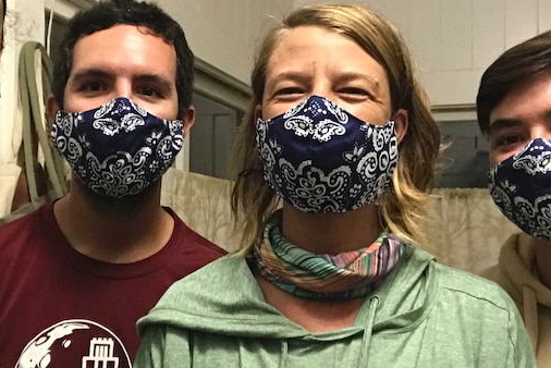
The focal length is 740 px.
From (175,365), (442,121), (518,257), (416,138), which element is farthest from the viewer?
(442,121)

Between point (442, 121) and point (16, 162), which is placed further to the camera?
point (442, 121)

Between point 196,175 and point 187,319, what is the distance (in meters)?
1.46

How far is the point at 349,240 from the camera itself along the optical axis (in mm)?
1092

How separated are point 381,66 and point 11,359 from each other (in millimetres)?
743

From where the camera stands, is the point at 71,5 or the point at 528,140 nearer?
the point at 528,140

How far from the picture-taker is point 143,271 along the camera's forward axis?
1.29 meters

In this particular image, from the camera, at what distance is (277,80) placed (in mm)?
1094

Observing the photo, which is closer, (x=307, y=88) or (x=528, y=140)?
(x=307, y=88)

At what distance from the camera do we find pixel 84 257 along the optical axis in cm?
128

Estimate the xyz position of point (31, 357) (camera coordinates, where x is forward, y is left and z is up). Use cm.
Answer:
(117, 39, -28)

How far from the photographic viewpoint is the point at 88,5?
1.95m

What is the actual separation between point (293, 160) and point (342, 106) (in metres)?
0.11

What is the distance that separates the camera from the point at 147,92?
1.32 m

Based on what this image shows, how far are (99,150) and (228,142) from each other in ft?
5.80

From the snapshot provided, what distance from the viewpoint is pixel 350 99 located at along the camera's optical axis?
1.07m

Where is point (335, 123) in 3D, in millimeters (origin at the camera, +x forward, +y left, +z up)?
(1022, -83, 84)

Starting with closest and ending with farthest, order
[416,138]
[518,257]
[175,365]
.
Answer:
[175,365], [416,138], [518,257]

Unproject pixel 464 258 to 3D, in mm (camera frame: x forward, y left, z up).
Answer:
(3143, -793, -313)

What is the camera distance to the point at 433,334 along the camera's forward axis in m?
1.00

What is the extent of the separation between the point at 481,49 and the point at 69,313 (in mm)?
2527

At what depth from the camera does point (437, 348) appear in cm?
99

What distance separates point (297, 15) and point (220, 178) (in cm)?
164
